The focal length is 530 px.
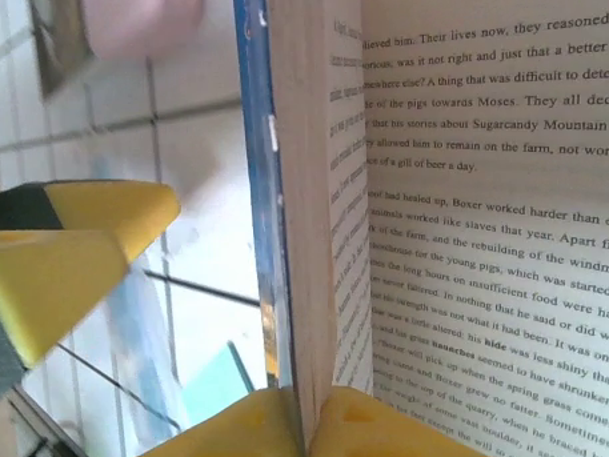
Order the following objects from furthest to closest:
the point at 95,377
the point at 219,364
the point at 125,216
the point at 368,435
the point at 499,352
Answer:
the point at 95,377
the point at 219,364
the point at 125,216
the point at 499,352
the point at 368,435

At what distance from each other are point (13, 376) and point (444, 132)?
0.145m

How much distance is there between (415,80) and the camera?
0.577 feet

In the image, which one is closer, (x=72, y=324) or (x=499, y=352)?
(x=72, y=324)

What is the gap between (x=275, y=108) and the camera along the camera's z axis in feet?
0.217

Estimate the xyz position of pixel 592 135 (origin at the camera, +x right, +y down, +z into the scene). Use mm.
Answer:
(78, -25, 143)

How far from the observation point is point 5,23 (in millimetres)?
522

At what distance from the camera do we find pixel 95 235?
0.151 m

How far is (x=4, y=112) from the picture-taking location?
56.3 centimetres

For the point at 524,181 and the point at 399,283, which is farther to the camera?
the point at 399,283

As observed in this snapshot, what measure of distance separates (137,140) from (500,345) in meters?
0.258

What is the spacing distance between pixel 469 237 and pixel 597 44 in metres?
0.065

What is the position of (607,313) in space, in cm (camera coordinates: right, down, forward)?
(8.3, 2.4, 14.6)

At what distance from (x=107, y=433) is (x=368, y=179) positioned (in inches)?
14.73

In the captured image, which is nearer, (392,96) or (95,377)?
(392,96)

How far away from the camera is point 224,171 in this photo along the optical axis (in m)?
0.272

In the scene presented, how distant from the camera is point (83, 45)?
0.338 m

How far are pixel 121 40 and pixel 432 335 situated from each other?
0.226 metres

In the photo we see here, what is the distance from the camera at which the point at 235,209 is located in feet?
0.885

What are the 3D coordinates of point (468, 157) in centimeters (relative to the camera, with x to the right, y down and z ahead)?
(5.2, -2.2, 16.8)

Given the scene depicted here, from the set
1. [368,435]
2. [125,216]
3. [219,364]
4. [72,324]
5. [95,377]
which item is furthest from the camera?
[95,377]

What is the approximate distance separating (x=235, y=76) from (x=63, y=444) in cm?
47.4

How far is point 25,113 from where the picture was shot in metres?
0.508
